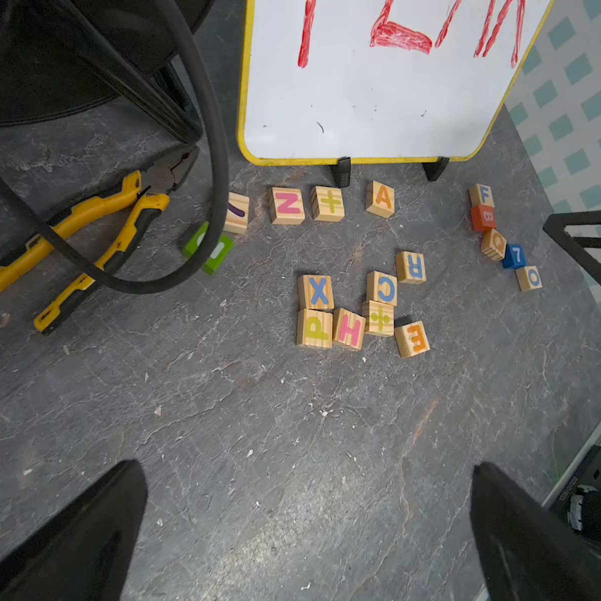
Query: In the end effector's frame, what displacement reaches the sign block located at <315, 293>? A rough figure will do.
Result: In the end effector's own frame, reaching the sign block located at <315, 293> takes a move of 1 centimetre to the right, 5 centimetres down and 21 centimetres forward.
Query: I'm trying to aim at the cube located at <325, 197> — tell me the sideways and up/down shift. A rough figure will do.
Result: Jog 2 centimetres to the right and 2 centimetres up.
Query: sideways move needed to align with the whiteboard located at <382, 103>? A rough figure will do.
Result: I'd say 8 centimetres to the right.
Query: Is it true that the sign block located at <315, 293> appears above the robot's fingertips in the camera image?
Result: Yes.
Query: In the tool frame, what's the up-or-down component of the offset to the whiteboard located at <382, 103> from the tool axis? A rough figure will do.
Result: Moving 9 centimetres up aligns it.
